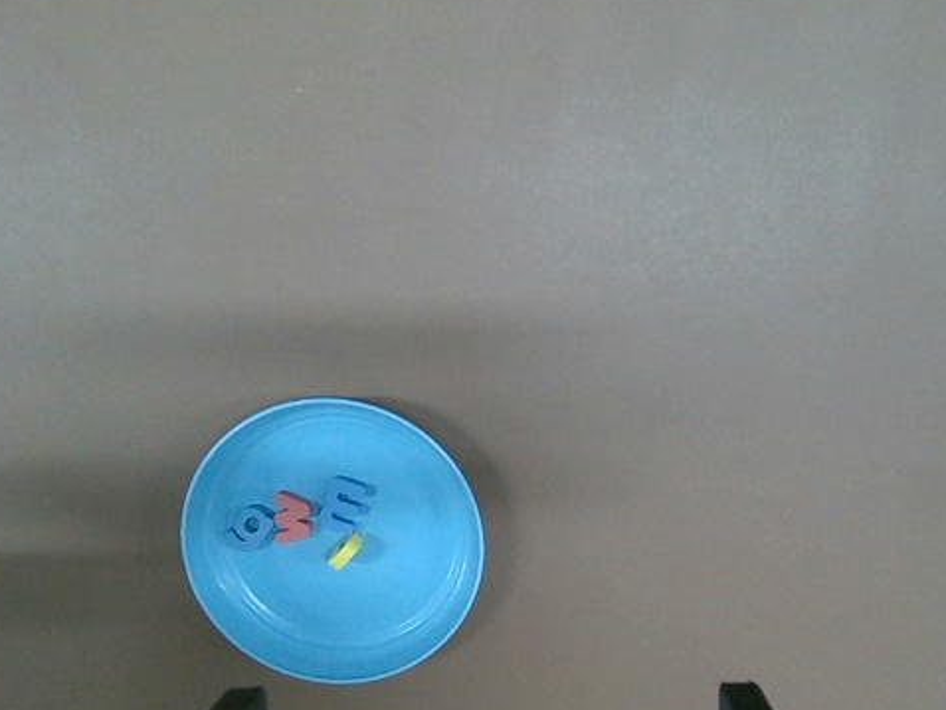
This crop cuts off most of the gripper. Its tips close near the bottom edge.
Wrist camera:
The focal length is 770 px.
1. How far in the gripper's pointing direction does the blue plate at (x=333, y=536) lie beyond the fingertips?
(A) 13.8 in
(B) 52.2 in
(C) 21.5 in
(D) 33.5 in
(A) 13.8 in
2. How far do I need to slide sideways to line up with the blue plate?
(A) right by 5.1 in
(B) left by 5.1 in
(B) left by 5.1 in
